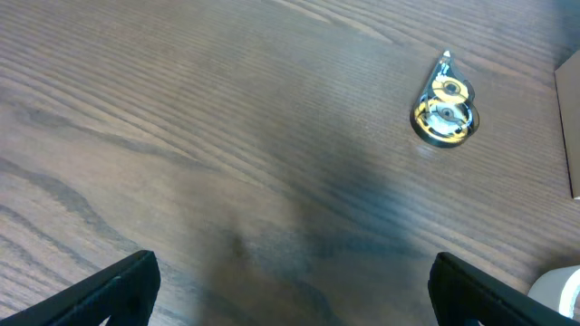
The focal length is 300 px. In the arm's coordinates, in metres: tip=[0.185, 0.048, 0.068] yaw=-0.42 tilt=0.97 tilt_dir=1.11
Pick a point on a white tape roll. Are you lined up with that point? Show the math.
White tape roll: at (555, 289)
Going straight down, the gripper lands at: (279, 292)
Offset right in the picture ≈ 0.147 m
Offset up in the picture ≈ 0.002 m
Picture right, in the arm's axes = (cos(yaw), sin(yaw)) = (cos(-0.42), sin(-0.42)) = (0.913, -0.408)
Picture up, in the arm's axes = (-sin(yaw), cos(yaw)) = (0.408, 0.913)
Move = offset right × picture right + offset up × picture up = 0.147 × (0.913, -0.408) + 0.002 × (0.408, 0.913) = (0.135, -0.058) m
New position = tip + move = (0.185, 0.048) + (0.135, -0.058) = (0.320, -0.010) m
Length of the move = √(0.135² + (-0.058)²) = 0.147 m
Lined up (within 0.02 m)? 0.147 ≥ 0.02, so no
